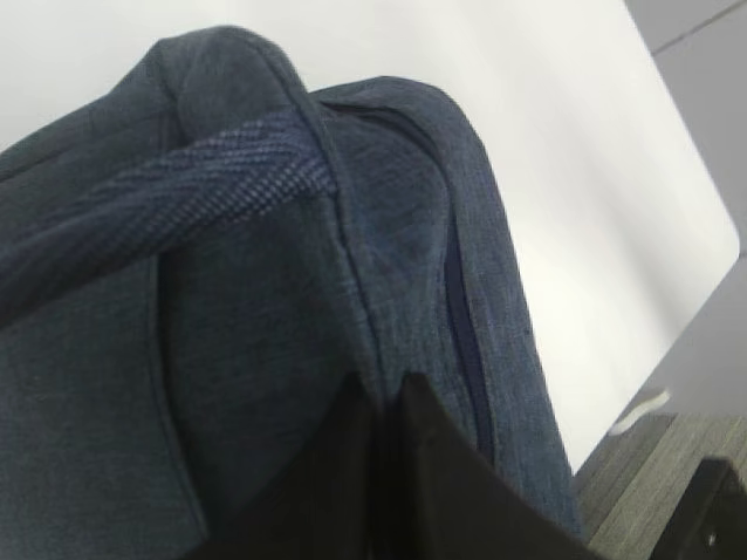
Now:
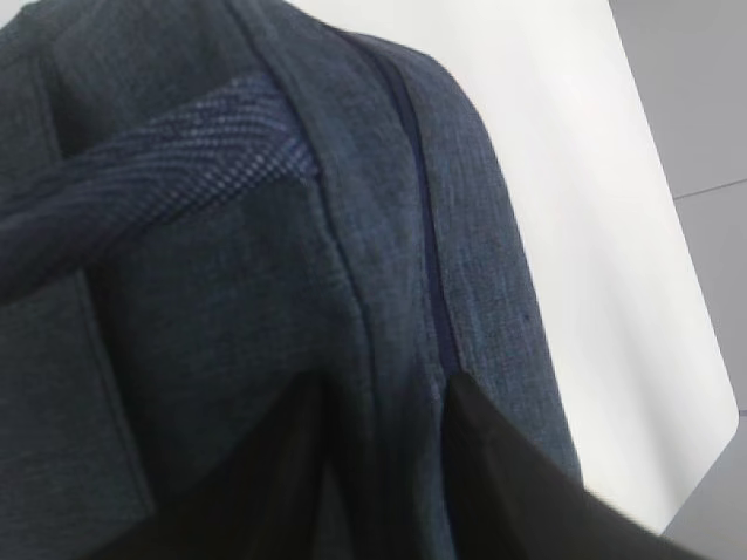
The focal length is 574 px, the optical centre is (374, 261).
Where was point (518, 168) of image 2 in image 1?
[461, 80]
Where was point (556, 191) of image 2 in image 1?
[505, 95]
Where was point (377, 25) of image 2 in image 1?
out of view
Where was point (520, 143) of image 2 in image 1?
[460, 56]
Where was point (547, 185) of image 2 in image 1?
[494, 91]
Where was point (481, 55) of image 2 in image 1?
out of view
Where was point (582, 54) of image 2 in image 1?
out of view
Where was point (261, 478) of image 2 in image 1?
on the gripper
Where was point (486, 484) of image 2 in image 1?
on the gripper
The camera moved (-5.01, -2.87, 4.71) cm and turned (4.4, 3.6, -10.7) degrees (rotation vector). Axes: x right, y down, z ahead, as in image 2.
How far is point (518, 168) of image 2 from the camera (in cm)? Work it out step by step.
In image 1: (461, 80)
Lens distortion: small
Corrected for the turn = (461, 80) rotated by (-4.4, -3.6, 10.7) degrees = (450, 144)
Shift in x = 450 − 518 = -68 px
Pixels from centre = 450 − 374 = 76 px
Depth = (focal length × move right − pixels from centre × move ahead) / shift = (574 × (-5.01) − 76 × 4.71) / (-68) = (-2875.74 − 357.96) / (-68) = -3233.7 / (-68) = 47.6 cm
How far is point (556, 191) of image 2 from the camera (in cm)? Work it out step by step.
In image 1: (505, 95)
Lens distortion: small
Corrected for the turn = (505, 95) rotated by (-4.4, -3.6, 10.7) degrees = (489, 166)
Shift in x = 489 − 556 = -67 px
Pixels from centre = 489 − 374 = 115 px
Depth = (focal length × move right − pixels from centre × move ahead) / shift = (574 × (-5.01) − 115 × 4.71) / (-67) = (-2875.74 − 541.65) / (-67) = -3417.39 / (-67) = 51.0 cm
